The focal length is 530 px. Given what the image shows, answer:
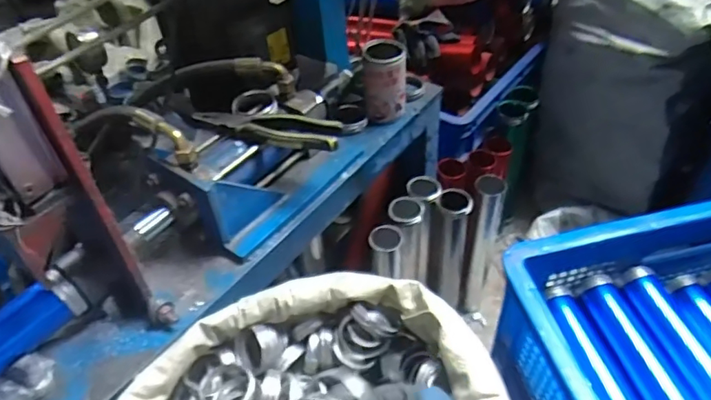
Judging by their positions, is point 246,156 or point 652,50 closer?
point 246,156

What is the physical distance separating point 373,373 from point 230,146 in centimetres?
32.4

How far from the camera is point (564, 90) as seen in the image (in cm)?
114.7

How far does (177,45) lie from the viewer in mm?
843

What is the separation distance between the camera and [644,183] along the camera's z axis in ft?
3.664

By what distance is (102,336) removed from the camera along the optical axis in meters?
0.580

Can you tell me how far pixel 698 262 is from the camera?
0.747m

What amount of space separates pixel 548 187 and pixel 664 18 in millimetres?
457

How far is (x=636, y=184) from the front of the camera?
1133mm

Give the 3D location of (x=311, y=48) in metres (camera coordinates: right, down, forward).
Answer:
(-0.068, -0.236, 0.831)

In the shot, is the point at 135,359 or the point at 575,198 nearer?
the point at 135,359

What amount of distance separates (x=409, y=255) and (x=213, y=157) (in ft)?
1.403

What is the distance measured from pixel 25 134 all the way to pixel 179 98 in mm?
545

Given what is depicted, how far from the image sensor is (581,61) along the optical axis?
1085 millimetres

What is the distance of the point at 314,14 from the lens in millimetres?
775

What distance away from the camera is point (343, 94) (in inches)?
31.44

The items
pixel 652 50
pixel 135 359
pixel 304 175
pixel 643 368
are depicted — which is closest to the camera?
pixel 135 359

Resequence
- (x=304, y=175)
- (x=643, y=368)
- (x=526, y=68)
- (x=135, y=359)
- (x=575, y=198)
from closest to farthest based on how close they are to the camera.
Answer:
(x=135, y=359) → (x=643, y=368) → (x=304, y=175) → (x=526, y=68) → (x=575, y=198)

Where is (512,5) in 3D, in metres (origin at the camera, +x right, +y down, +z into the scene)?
(0.332, -0.411, 1.134)

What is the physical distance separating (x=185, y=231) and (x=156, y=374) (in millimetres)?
188

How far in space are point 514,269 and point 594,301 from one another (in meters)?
0.145

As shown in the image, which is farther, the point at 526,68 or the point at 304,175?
the point at 526,68

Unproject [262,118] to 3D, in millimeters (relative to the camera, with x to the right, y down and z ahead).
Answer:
(-118, -102, 673)
